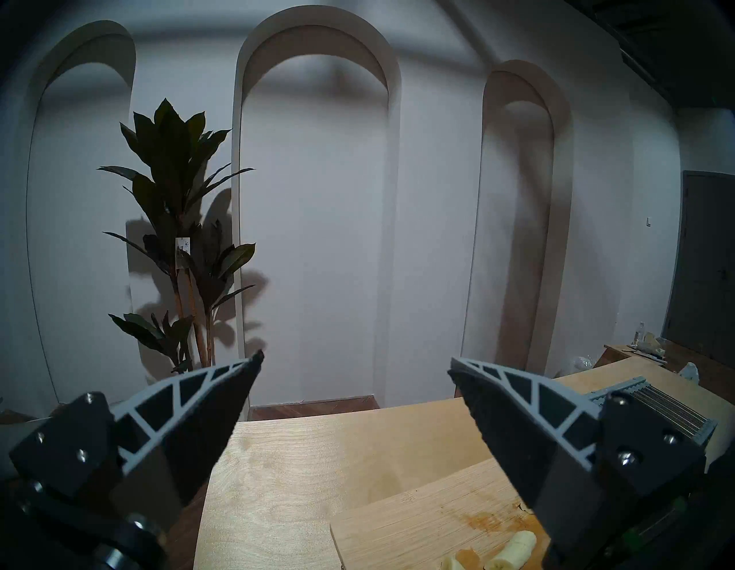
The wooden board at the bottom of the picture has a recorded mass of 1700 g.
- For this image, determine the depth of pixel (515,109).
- 173 cm
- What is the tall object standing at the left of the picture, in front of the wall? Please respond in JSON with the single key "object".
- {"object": "plant"}
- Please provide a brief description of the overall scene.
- A robotic gripper is positioned above a light wooden work surface in a dimly lit room. Pieces of pale food lie on a wooden board near the bottom edge, beside some orange-brown residue. Behind the work surface, leafy greenery stands before a pale wall with arched recesses.
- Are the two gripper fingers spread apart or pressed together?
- Spread apart
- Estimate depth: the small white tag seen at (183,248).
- 107 cm
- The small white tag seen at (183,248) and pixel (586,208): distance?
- 249 cm
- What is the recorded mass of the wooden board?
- The recorded mass of the wooden board is 1700 g.
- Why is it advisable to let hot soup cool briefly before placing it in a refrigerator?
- Allowing it to cool briefly helps to prevent the soup from warming the other food stored in the refrigerator.
